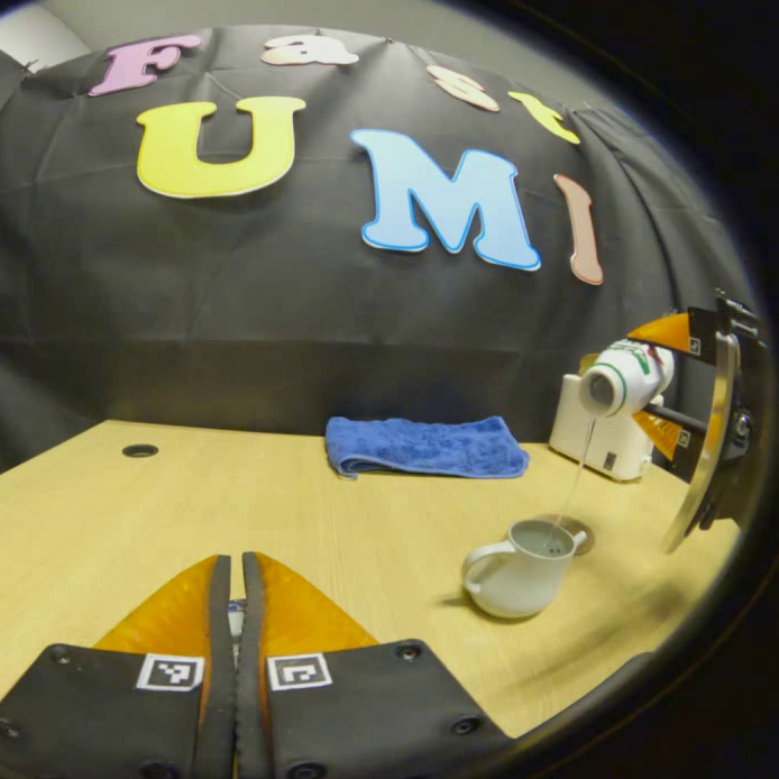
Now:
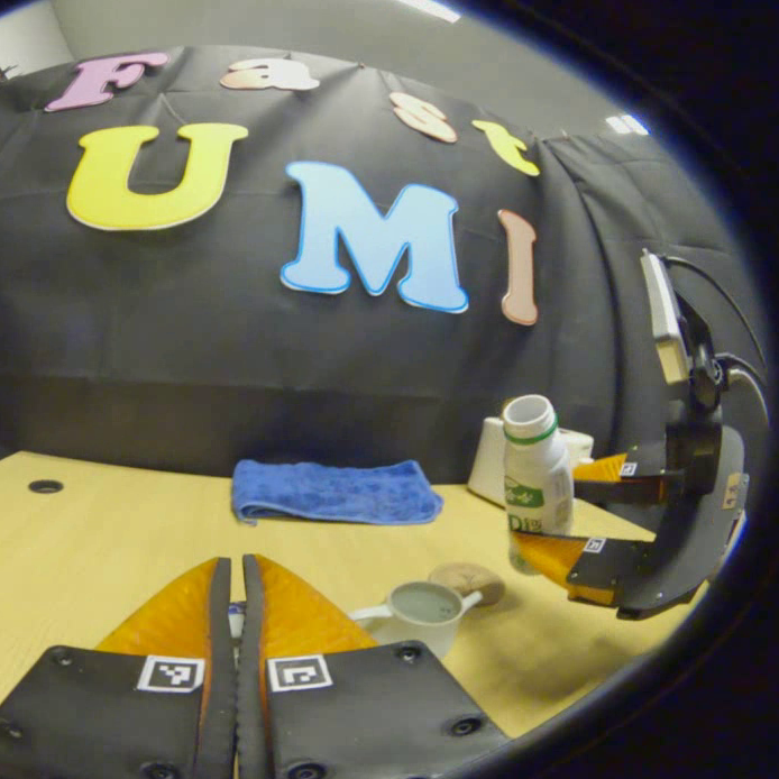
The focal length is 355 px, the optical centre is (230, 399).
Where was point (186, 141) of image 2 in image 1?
[247, 114]
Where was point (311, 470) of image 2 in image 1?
[402, 426]
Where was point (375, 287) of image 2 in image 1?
[453, 245]
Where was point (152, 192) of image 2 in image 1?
[223, 161]
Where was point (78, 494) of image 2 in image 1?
[174, 457]
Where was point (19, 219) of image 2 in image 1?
[90, 194]
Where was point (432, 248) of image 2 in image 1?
[500, 208]
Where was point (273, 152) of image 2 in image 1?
[332, 121]
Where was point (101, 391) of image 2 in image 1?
[193, 354]
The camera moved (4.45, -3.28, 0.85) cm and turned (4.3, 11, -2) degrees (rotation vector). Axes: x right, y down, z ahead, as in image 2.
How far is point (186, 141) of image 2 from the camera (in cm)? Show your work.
Match in image 1: (247, 114)
Lens distortion: too large to triangulate
Depth ≈ 55.3 cm
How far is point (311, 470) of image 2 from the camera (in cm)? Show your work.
Match in image 1: (402, 426)
Lens distortion: too large to triangulate
Depth ≈ 60.3 cm
